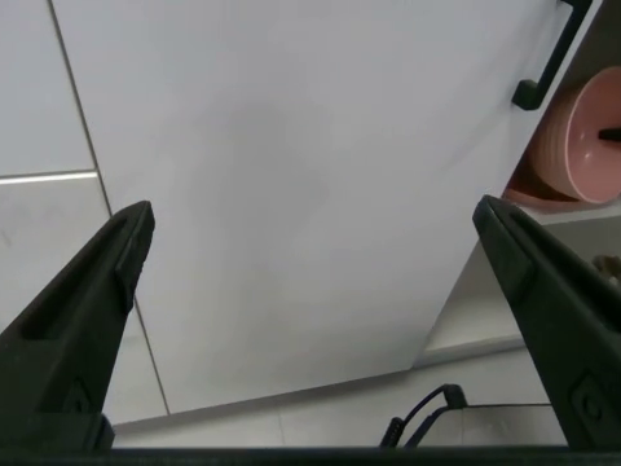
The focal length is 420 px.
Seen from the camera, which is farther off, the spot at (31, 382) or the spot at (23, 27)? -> The spot at (23, 27).
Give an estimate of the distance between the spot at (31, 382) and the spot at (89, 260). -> 34 mm.
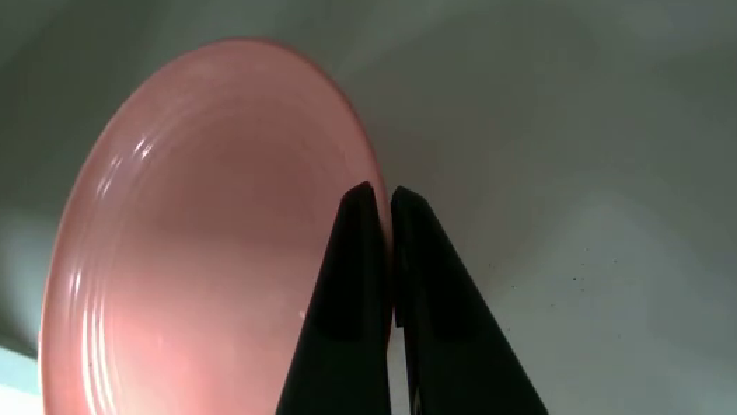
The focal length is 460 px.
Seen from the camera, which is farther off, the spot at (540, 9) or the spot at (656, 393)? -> The spot at (540, 9).
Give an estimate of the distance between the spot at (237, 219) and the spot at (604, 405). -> 140 mm.
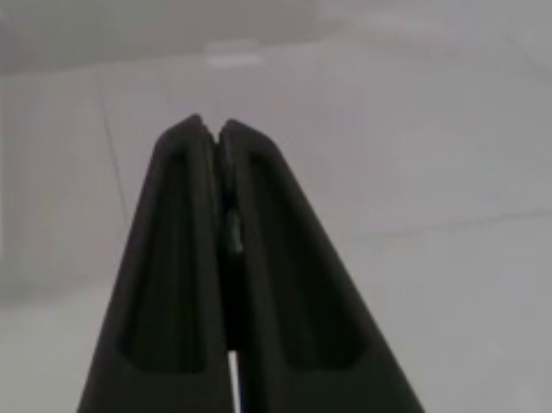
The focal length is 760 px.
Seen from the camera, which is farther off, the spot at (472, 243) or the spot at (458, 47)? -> The spot at (458, 47).
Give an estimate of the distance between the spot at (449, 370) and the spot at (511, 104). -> 523 mm.
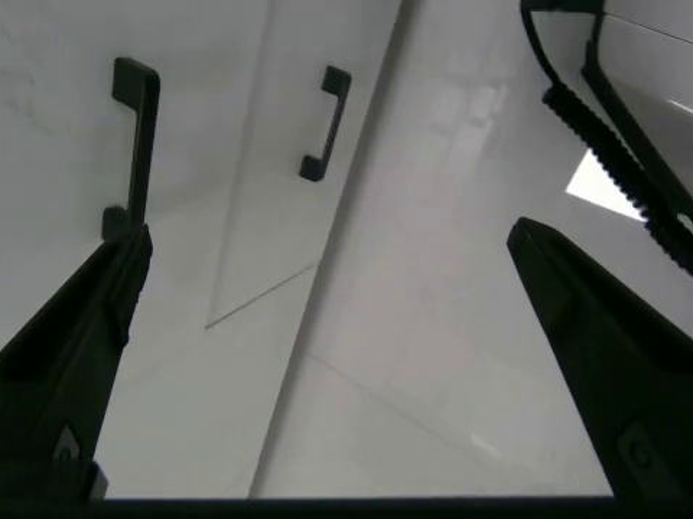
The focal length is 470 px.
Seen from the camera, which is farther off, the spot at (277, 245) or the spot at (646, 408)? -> The spot at (277, 245).
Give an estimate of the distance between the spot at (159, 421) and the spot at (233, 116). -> 264 mm.
